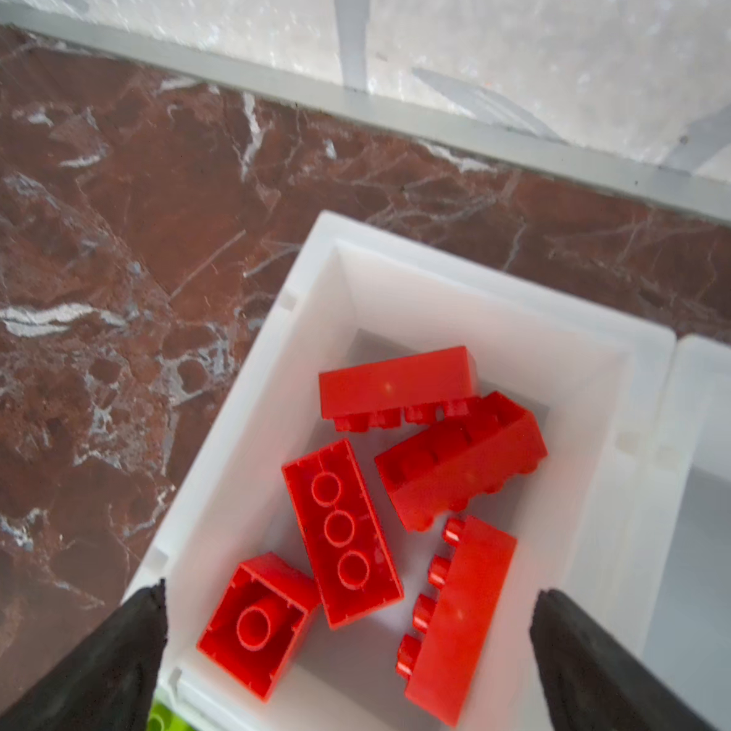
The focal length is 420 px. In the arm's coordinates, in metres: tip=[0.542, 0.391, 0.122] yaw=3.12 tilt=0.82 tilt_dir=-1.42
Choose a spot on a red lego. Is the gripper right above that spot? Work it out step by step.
Red lego: at (356, 578)
Going straight down, the gripper lands at: (371, 572)
Gap right in the picture ~ -0.006 m
Gap up in the picture ~ -0.002 m
Picture right, in the arm's axes = (cos(yaw), sin(yaw)) = (cos(3.12), sin(3.12)) = (-1.000, 0.022)
Picture up, in the arm's axes = (-sin(yaw), cos(yaw)) = (-0.022, -1.000)
Move = gap right * picture right + gap up * picture up = -0.006 * (-1.000, 0.022) + (-0.002) * (-0.022, -1.000) = (0.006, 0.002) m
Target = tip + move = (0.542, 0.391) + (0.006, 0.002) = (0.548, 0.393) m
Length of the move = sqrt(0.006**2 + 0.002**2) = 0.006 m
Lined up (within 0.02 m)? 0.006 < 0.02, so yes
